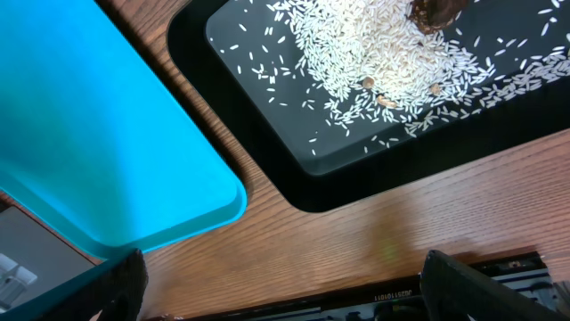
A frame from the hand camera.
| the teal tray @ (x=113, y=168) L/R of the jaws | Left. |
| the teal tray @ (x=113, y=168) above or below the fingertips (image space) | Above. |
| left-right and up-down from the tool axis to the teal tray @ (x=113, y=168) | 0.19 metres left and 0.07 metres down. |
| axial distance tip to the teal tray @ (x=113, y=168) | 0.22 metres. |
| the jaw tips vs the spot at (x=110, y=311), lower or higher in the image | Higher. |
